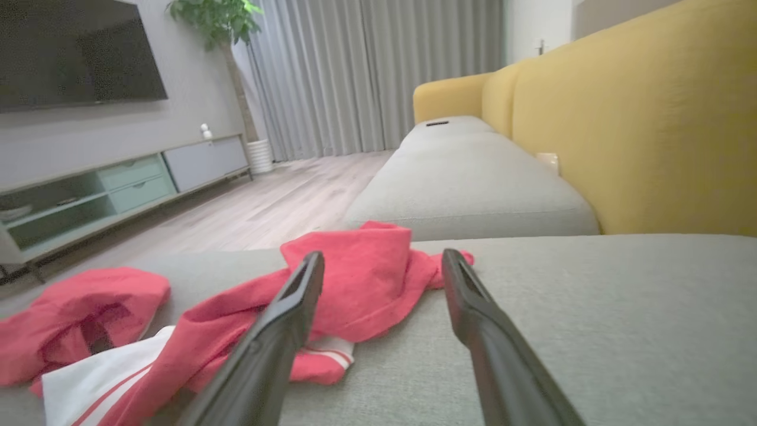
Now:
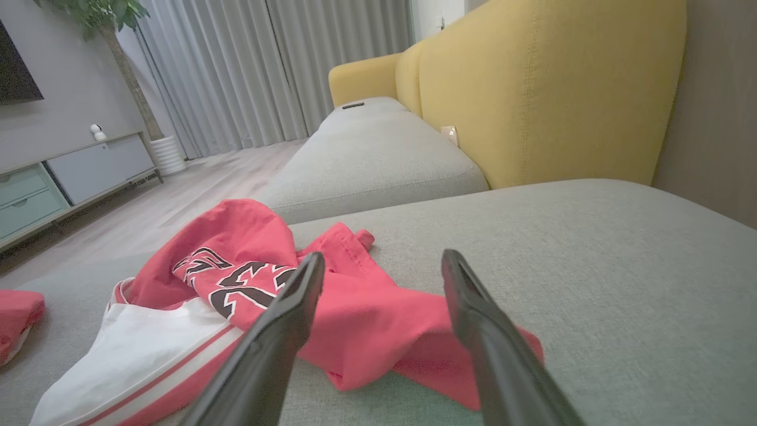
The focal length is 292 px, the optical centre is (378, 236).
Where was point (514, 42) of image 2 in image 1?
[656, 73]
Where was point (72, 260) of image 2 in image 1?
[172, 240]
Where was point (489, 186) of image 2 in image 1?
[600, 224]
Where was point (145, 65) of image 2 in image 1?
[251, 76]
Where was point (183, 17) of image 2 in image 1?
[288, 34]
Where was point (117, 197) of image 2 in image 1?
[213, 189]
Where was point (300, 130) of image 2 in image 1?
[377, 143]
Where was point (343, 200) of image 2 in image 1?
[435, 222]
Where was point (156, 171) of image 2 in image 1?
[248, 170]
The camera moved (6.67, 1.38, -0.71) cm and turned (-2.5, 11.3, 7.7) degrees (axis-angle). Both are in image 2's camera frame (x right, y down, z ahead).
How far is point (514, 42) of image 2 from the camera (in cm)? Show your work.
Same point in image 1: (656, 73)
Lens distortion: too large to triangulate
Depth by eye ≈ 49.9 cm
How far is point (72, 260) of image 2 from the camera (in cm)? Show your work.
Same point in image 1: (172, 240)
Lens distortion: too large to triangulate
Depth by eye ≈ 148.1 cm
